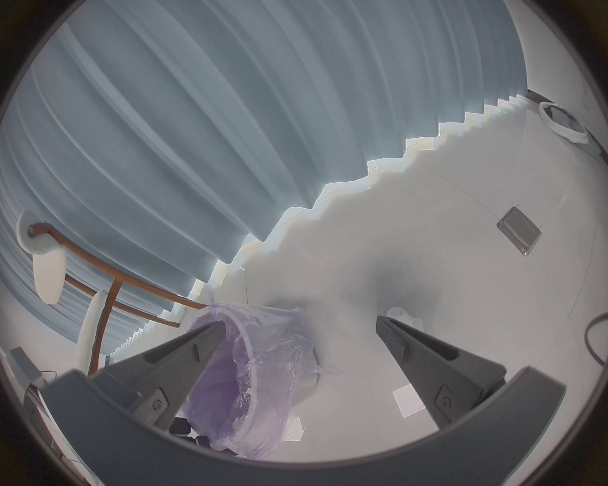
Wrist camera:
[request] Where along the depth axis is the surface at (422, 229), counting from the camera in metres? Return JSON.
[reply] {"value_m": 0.381}
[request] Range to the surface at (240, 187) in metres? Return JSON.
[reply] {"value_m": 0.506}
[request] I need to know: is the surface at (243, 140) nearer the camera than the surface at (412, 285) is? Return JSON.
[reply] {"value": false}
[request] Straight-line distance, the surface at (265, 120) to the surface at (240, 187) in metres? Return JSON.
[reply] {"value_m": 0.224}
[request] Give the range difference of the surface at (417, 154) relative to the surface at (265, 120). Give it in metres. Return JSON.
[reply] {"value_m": 0.145}
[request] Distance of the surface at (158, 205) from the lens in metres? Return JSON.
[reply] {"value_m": 0.415}
